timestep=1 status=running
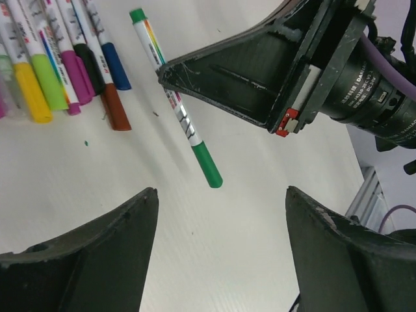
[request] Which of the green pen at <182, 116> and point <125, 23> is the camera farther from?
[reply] point <125, 23>
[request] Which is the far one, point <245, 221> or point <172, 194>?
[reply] point <245, 221>
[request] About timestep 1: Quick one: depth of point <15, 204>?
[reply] 19.0 cm
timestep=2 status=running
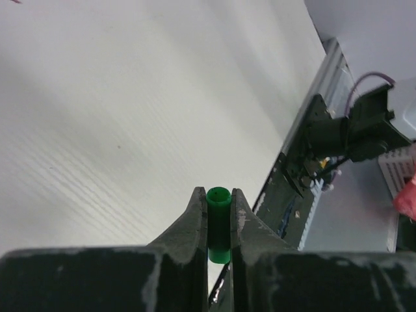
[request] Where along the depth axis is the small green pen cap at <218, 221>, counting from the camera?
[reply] 9.7 cm
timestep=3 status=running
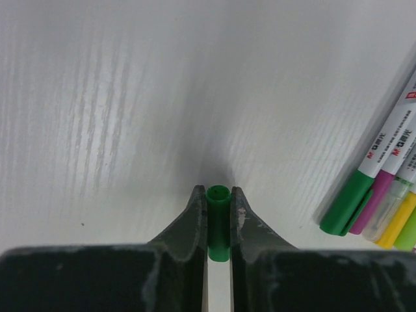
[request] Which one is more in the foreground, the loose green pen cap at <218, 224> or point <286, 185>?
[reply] the loose green pen cap at <218, 224>
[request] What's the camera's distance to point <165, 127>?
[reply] 14.0 cm
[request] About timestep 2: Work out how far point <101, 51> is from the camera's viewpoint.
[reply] 23.9 cm
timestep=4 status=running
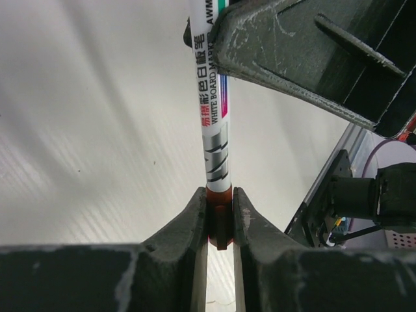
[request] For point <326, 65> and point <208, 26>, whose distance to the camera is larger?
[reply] point <326, 65>
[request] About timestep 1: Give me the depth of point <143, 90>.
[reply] 27.2 cm
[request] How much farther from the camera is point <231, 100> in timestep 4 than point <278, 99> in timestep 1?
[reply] 9.1 cm
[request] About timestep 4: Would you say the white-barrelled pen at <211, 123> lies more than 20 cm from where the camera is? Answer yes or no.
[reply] no
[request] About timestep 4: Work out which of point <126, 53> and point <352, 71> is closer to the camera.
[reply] point <352, 71>
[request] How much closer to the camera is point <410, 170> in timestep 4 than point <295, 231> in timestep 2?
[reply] 6.4 cm
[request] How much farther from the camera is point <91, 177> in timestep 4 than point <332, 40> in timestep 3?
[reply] 4.4 cm
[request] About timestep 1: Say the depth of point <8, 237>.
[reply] 18.5 cm
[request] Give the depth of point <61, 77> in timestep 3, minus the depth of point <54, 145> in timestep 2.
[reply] -7.9 cm
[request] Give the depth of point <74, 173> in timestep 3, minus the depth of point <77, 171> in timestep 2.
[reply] -7.2 cm
